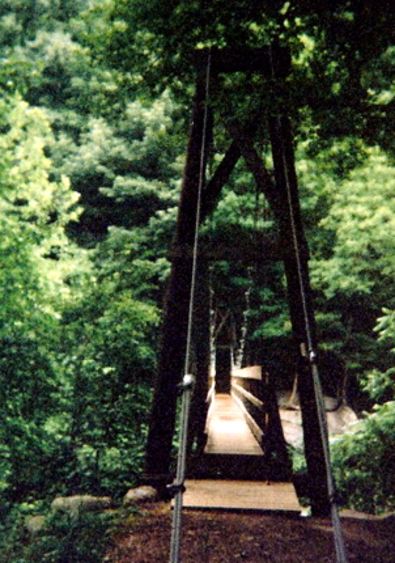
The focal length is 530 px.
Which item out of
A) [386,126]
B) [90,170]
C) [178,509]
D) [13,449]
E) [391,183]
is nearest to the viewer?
[178,509]

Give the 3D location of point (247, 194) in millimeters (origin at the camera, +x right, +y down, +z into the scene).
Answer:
(1415, -2450, 15124)

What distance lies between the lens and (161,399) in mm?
5744

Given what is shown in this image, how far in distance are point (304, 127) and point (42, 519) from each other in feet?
19.5

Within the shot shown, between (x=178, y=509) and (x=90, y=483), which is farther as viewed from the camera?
(x=90, y=483)

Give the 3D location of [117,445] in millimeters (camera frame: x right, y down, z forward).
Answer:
(-1043, 2127, 6764)

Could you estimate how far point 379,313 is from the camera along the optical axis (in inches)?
827

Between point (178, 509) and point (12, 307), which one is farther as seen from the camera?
point (12, 307)

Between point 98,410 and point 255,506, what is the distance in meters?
2.55

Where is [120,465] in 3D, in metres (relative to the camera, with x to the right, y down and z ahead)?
(-0.95, 2.27, 6.45)

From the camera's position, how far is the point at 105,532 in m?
4.18

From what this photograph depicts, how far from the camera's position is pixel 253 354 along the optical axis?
2050 cm

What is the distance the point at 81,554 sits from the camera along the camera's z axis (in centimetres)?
374

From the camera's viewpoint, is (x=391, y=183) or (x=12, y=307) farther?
(x=391, y=183)

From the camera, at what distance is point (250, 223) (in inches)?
563

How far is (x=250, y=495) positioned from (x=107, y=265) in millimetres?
7695

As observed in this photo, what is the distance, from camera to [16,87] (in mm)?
5336

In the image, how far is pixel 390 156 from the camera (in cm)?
765

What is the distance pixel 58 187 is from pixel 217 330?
39.5 ft

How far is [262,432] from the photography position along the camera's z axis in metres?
7.62

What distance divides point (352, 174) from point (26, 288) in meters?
9.80

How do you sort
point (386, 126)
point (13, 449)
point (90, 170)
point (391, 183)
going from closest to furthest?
point (13, 449) < point (386, 126) < point (391, 183) < point (90, 170)

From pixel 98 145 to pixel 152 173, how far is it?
1.71 m
